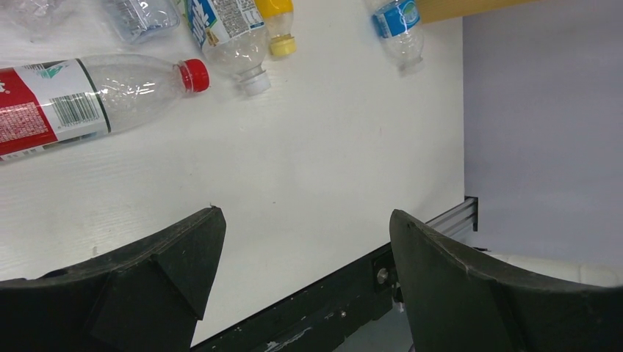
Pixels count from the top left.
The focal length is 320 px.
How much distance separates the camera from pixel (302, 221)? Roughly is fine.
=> 470 mm.
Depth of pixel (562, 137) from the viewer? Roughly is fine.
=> 654 mm.
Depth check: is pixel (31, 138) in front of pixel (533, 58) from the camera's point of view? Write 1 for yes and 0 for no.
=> 1
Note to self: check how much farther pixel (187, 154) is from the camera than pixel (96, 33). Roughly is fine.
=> 64 mm.
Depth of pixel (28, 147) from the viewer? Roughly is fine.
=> 234 mm.
